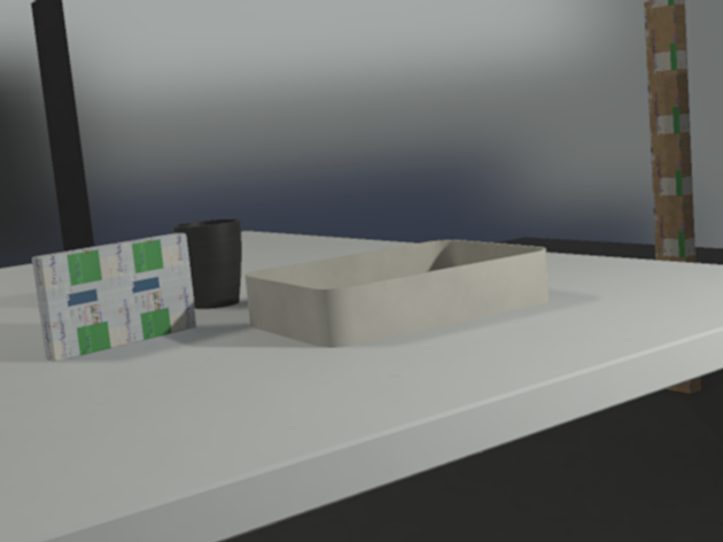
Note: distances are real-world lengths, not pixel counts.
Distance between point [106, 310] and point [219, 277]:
6.3 inches
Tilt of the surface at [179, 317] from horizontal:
90°
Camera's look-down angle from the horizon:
8°
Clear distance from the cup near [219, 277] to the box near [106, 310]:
2.6 inches
